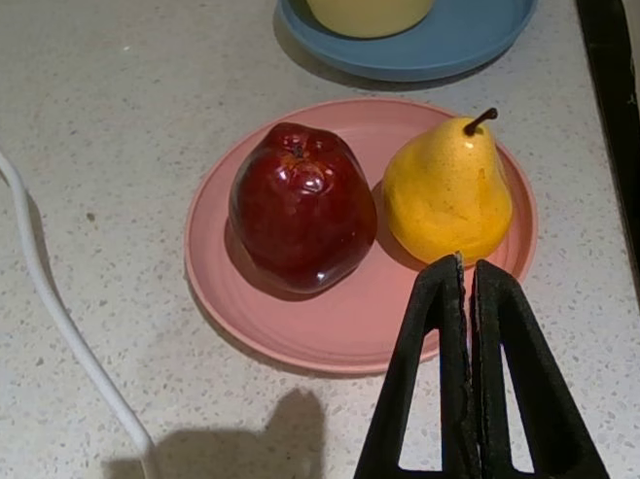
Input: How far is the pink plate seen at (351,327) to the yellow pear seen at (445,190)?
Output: Around 8.8 cm.
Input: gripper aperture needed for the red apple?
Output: Around 7.8 cm.
